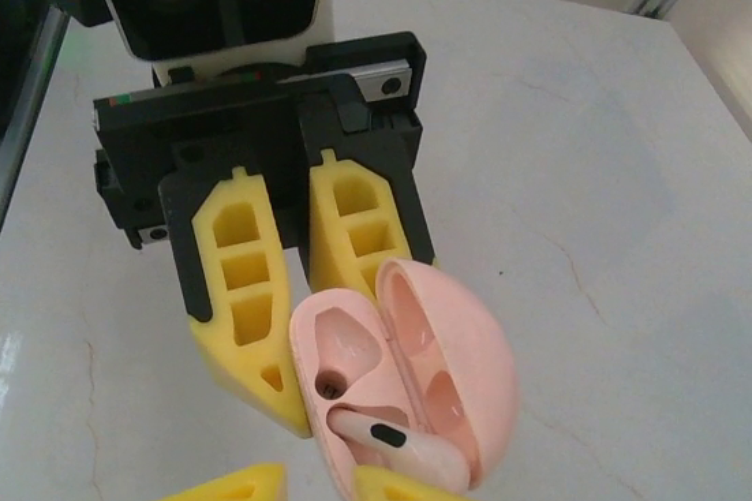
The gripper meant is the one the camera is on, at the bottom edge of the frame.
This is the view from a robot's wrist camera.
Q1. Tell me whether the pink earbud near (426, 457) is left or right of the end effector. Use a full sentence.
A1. For alignment with the pink earbud near (426, 457), the direction of travel is right.

